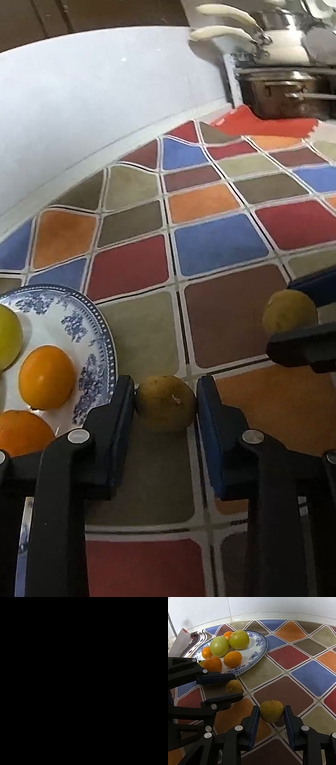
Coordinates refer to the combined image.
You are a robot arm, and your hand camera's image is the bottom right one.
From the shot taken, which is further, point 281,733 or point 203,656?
point 203,656

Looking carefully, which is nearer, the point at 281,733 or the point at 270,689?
the point at 281,733

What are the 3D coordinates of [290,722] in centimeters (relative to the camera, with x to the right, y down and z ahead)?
(3.2, 3.7, 8.3)

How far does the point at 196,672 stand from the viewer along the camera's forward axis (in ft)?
0.421

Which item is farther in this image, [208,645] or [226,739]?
[208,645]

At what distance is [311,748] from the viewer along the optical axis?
48mm

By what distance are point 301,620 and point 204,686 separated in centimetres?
30.4

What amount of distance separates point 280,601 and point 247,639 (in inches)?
6.56

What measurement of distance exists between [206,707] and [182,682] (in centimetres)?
5.0

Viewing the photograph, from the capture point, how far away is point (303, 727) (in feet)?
0.230

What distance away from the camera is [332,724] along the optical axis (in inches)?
4.02

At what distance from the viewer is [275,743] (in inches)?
4.29

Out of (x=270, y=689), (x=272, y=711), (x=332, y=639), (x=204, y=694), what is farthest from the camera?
(x=332, y=639)

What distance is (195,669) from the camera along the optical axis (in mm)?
129

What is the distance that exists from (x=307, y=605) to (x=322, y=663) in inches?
7.67

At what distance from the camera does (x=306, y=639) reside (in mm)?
247

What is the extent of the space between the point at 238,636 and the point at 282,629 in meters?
0.137

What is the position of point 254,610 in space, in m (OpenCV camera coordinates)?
(-0.001, -0.224, 0.280)

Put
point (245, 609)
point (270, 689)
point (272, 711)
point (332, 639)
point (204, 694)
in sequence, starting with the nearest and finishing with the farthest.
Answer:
point (272, 711), point (270, 689), point (204, 694), point (332, 639), point (245, 609)

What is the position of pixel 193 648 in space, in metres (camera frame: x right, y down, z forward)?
(-0.229, -0.120, 0.341)

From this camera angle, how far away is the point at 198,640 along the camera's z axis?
0.377 meters

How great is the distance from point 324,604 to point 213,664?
340 mm

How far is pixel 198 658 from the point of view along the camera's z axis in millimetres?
260
